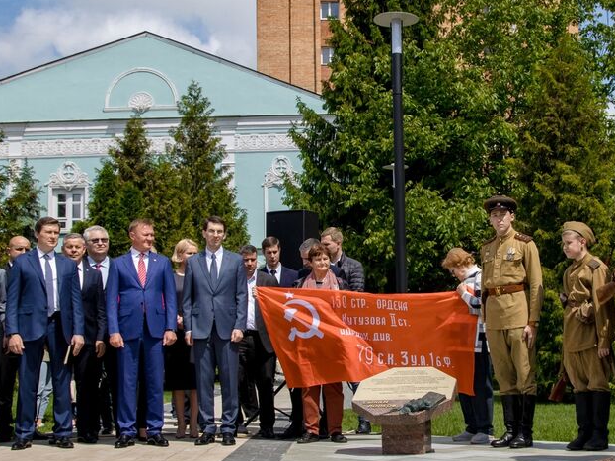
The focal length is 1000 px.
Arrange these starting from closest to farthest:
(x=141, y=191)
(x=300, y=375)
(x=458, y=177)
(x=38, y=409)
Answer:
(x=300, y=375)
(x=38, y=409)
(x=458, y=177)
(x=141, y=191)

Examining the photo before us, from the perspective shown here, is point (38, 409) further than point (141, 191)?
No

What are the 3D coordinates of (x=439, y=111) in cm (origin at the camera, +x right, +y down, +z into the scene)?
(413, -373, 3090)

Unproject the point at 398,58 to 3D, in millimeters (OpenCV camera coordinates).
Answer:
(1436, -2718, 15644)

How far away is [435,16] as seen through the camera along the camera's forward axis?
33.0 meters

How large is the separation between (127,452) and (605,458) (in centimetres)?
504

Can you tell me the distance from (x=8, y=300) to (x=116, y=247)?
90.7 feet

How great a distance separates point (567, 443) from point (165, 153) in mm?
36293

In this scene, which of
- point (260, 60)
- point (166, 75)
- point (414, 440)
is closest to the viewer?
point (414, 440)

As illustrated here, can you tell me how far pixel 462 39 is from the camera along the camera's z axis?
112 ft

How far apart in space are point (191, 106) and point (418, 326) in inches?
1382

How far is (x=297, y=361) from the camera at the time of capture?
1102 centimetres

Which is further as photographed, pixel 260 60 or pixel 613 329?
pixel 260 60

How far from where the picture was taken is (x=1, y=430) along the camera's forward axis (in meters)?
12.1

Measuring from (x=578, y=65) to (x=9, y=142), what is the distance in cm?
3076

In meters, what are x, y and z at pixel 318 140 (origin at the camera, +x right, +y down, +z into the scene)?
(0.35, -2.86, 31.55)

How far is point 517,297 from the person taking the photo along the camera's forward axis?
1009 centimetres

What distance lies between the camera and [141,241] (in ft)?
36.8

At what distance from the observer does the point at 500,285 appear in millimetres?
10105

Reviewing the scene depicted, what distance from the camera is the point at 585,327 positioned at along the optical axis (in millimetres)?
9591

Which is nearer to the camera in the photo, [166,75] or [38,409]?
[38,409]

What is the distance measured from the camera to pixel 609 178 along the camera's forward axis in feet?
79.1

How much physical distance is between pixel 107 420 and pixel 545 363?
12075 mm
